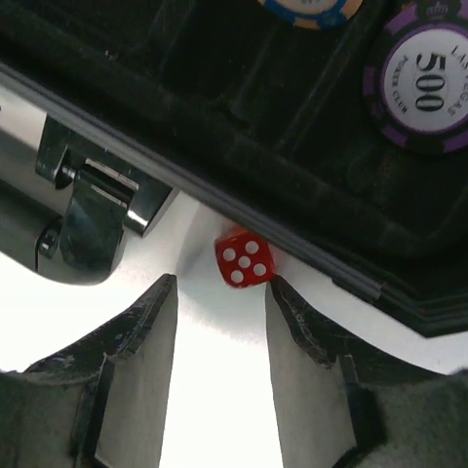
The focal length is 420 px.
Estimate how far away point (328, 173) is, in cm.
13.6
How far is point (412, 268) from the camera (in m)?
0.11
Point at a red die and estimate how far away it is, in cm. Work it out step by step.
Location: (244, 253)
Endpoints: (234, 229), (253, 285)
Size in pixels = √((253 - 234)² + (285 - 229)²) = 59 px
True size ≈ 2.0 cm
Distance = focal length × true size / size in pixels = 420 × 2.0 / 59 = 14.2 cm
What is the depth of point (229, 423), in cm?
16.5
